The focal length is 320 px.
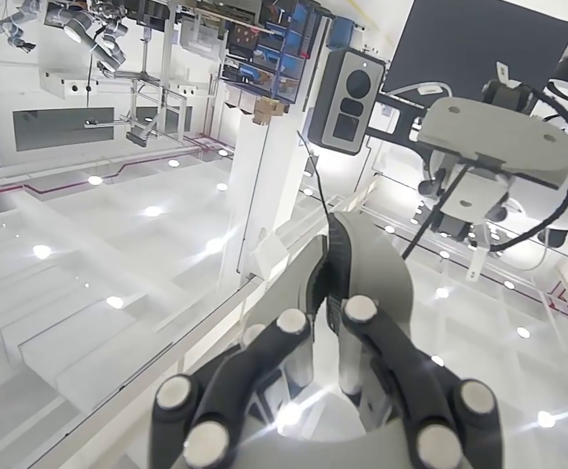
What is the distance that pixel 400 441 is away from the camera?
0.193 feet

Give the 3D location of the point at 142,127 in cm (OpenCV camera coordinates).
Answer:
(-224.4, -178.3, 536.1)

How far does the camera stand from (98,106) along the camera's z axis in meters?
5.064

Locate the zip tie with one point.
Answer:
(321, 194)

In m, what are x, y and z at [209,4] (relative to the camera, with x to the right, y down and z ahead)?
(-0.866, -2.785, 3.771)

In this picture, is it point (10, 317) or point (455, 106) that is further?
point (10, 317)

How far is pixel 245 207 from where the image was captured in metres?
5.008

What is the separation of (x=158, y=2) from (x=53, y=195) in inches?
117.05

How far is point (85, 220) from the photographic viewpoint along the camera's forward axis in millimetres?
4503

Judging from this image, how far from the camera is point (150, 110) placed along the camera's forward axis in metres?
5.525

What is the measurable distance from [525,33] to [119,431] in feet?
13.480

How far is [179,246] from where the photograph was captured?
15.182 feet

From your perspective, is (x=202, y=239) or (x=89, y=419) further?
(x=202, y=239)

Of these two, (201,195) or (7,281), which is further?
(201,195)

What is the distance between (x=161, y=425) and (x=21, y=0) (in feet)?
16.664

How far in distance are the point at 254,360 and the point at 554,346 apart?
254.58 inches

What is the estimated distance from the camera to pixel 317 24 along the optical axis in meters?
4.087

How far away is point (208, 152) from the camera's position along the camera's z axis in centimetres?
645.8
